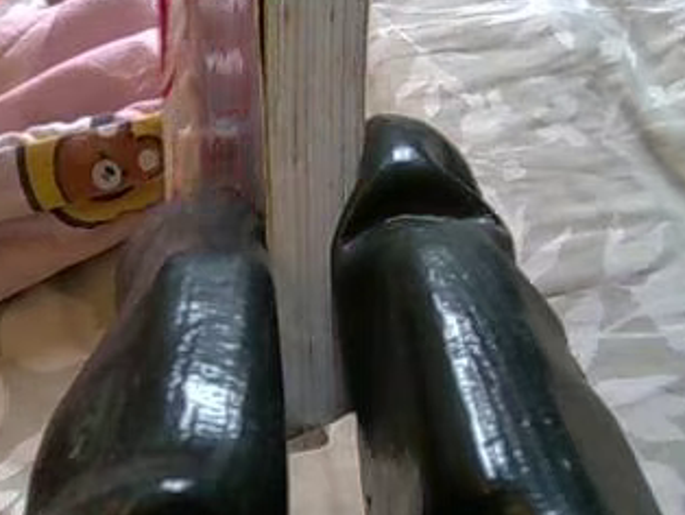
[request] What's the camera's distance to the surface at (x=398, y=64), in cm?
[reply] about 45 centimetres
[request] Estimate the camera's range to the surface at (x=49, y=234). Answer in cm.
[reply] about 36 centimetres
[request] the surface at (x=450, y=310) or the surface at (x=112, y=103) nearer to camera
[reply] the surface at (x=450, y=310)
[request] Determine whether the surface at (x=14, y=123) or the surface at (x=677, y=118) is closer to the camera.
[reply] the surface at (x=14, y=123)
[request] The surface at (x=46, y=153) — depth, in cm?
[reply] about 35 centimetres
